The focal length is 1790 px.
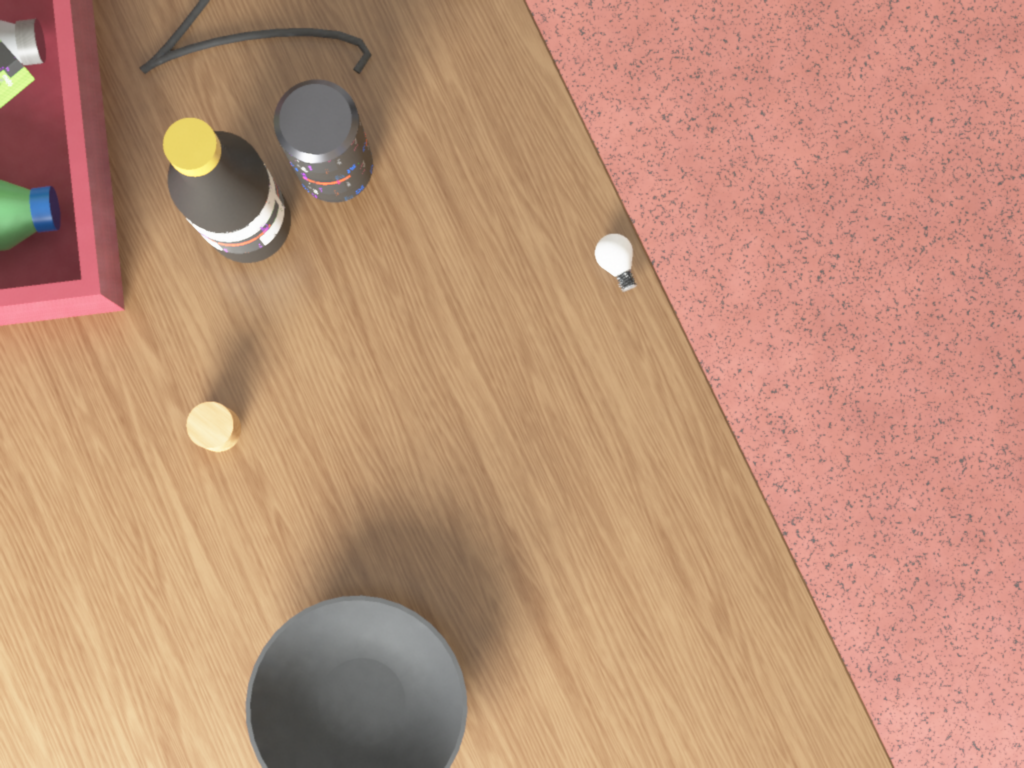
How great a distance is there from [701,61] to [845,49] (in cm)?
15.5

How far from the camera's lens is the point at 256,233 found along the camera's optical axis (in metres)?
1.16

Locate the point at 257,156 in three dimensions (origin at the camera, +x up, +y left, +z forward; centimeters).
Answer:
(14.0, 15.7, 110.4)

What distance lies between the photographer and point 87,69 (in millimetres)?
1211

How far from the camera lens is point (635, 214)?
1.90 metres

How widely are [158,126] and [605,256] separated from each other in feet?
1.06

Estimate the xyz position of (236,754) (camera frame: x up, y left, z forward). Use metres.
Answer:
(-0.249, 0.185, 1.208)

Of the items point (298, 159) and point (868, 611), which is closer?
point (298, 159)

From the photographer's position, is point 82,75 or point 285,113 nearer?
point 285,113

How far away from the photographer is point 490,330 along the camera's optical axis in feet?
4.06

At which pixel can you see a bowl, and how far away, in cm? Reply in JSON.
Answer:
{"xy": [356, 690], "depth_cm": 120.8}

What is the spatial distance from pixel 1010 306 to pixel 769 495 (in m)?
0.33

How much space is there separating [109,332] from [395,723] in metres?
0.33

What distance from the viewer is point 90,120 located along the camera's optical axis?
3.936ft

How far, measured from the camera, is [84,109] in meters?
1.18

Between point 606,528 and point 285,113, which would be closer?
point 285,113

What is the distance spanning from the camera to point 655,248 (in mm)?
1899

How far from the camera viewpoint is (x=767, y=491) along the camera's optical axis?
187.5 cm
